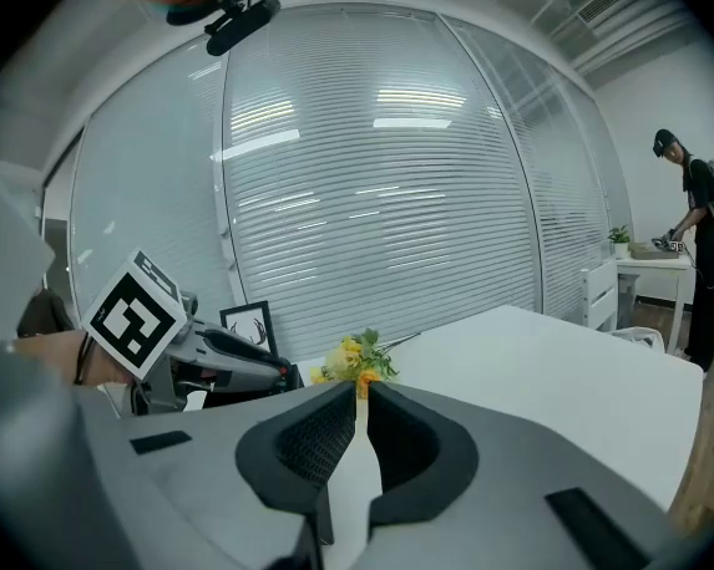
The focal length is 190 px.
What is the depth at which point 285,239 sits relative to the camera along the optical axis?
0.51 meters

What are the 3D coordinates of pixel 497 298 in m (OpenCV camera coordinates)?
(0.501, 0.043, 0.576)

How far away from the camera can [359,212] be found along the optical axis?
518 mm

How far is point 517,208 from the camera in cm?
55.2

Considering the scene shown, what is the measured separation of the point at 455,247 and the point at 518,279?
316 millimetres

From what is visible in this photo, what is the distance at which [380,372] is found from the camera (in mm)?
320

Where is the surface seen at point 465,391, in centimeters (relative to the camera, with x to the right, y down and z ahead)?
(18.7, 18.4, 27.1)

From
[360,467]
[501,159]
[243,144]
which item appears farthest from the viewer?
[501,159]

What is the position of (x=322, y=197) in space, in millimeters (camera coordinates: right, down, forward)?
(-99, -249, 506)

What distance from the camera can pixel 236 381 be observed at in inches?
6.29

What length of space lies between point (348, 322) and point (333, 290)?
0.344 ft

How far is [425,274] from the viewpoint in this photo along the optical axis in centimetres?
54.8

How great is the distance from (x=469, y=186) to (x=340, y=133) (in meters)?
0.44

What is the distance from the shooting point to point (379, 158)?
50.6 cm

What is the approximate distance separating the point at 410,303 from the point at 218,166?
2.389ft

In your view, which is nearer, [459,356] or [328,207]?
[459,356]

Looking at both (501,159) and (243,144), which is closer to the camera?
(243,144)

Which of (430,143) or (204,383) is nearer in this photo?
(204,383)

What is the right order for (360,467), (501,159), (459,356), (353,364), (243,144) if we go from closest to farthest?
(360,467)
(353,364)
(459,356)
(243,144)
(501,159)

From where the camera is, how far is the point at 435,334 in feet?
1.68

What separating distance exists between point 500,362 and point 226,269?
0.74 m

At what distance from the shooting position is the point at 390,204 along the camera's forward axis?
522 mm

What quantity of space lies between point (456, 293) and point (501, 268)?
209mm
